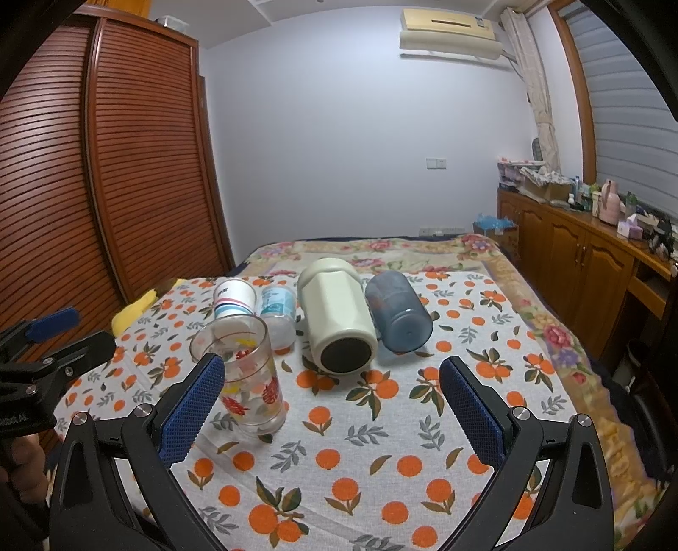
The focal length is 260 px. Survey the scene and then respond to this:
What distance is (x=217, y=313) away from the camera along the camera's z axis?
326 millimetres

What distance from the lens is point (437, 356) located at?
0.934 feet

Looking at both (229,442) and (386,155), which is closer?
(229,442)

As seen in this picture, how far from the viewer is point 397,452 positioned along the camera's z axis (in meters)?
0.185

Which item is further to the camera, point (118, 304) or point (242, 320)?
point (118, 304)

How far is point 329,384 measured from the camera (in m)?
0.269

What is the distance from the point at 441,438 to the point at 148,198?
1.166 meters

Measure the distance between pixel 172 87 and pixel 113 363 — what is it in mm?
1263

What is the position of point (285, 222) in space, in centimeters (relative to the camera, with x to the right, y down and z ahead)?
(-42.0, -53.7, 231.7)

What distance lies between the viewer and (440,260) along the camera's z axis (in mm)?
1186

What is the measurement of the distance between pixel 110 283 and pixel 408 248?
1375mm

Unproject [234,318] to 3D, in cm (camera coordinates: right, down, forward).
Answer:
(-8.3, 3.2, 21.0)

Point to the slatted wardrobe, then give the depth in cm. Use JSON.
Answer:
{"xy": [140, 169], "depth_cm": 76.2}

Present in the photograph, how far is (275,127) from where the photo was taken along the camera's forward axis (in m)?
1.938

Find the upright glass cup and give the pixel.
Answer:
[248, 381]

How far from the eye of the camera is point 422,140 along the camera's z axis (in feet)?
6.051

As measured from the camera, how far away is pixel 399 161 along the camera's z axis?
195.6 cm

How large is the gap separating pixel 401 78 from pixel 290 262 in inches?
70.78

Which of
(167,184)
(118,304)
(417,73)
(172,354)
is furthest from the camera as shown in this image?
(417,73)
